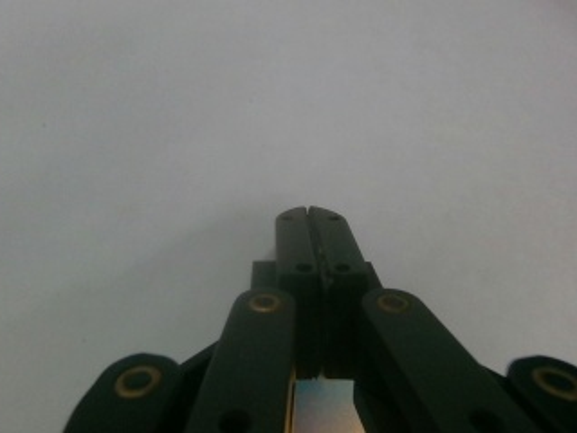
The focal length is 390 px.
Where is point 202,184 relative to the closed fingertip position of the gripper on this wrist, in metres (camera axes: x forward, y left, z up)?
(0.001, 0.029, 0.017)

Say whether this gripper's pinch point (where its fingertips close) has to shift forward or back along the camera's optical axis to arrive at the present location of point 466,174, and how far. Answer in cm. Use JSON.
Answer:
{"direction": "forward", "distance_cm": 2.7}

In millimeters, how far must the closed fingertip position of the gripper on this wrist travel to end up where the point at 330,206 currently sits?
17

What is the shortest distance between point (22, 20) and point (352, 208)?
119mm

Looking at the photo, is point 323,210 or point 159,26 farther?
point 159,26

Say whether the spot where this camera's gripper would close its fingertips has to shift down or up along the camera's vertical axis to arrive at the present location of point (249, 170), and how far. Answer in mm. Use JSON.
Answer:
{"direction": "up", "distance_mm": 22}

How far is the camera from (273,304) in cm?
7.0

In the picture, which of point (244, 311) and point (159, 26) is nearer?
point (244, 311)

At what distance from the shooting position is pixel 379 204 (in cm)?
12.7

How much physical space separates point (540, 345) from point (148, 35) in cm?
16.0

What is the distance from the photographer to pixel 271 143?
0.410ft

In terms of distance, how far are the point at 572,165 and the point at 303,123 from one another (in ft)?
0.354

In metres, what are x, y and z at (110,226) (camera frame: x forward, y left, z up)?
(0.104, 0.048, -0.003)

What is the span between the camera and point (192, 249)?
0.353ft

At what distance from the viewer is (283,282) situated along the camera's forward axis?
2.99 inches

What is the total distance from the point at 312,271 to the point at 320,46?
0.327 feet

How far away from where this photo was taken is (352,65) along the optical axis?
0.145m

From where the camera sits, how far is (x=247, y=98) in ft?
0.422

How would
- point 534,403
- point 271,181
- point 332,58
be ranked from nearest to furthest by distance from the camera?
1. point 534,403
2. point 271,181
3. point 332,58

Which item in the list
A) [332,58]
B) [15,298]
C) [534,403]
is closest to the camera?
[534,403]

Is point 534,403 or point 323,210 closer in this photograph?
point 534,403

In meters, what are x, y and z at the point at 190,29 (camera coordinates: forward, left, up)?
(0.132, 0.034, 0.064)

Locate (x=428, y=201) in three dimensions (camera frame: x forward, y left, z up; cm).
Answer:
(13.3, -4.6, 0.5)

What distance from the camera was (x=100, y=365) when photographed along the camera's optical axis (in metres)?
0.092

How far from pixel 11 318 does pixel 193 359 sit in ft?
0.186

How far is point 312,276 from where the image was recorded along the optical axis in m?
0.076

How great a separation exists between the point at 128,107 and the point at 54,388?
7.9 centimetres
